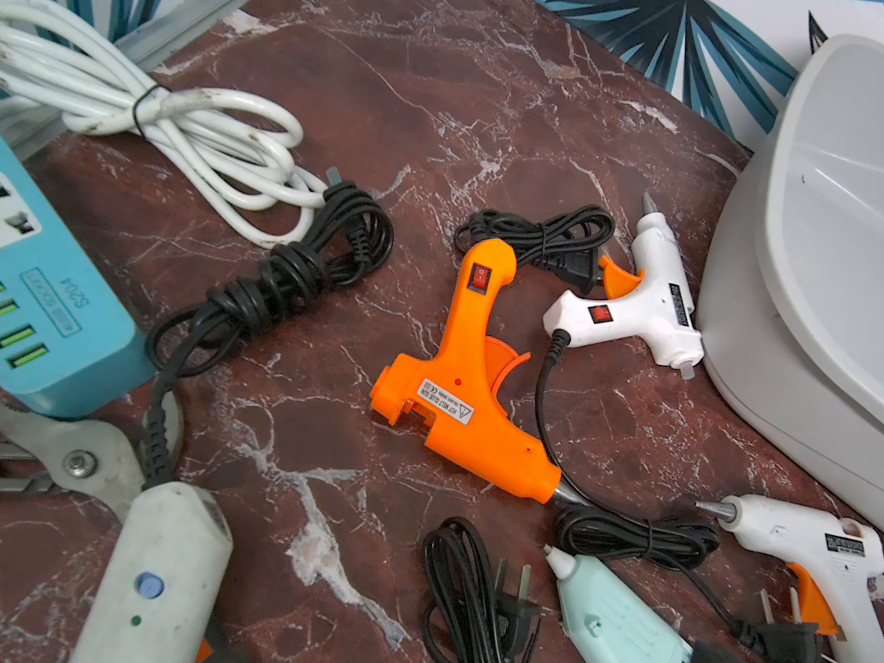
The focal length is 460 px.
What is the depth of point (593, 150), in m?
0.359
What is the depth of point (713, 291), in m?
0.287
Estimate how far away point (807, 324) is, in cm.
21.8
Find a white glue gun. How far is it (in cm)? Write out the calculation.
Pixel: (645, 308)
Endpoints: (602, 268), (703, 352)
Apparent span = sqrt((703 - 602)^2 + (352 - 268)^2) = 131 px
Actual span: about 8.0 cm
Depth = focal length * actual span / apparent span = 460 * 8.0 / 131 = 28.1 cm
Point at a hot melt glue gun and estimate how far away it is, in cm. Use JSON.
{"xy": [636, 652], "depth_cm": 21.1}
